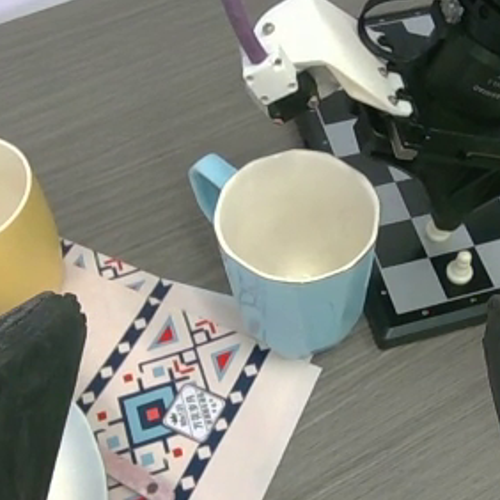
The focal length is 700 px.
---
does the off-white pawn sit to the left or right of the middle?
Right
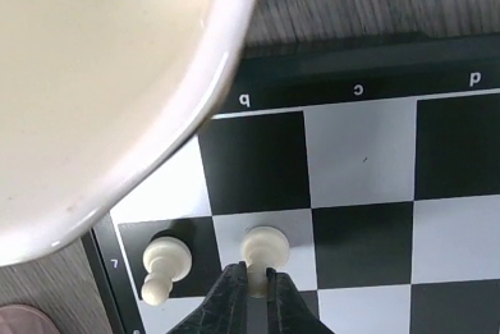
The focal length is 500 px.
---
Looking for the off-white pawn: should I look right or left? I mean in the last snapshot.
Left
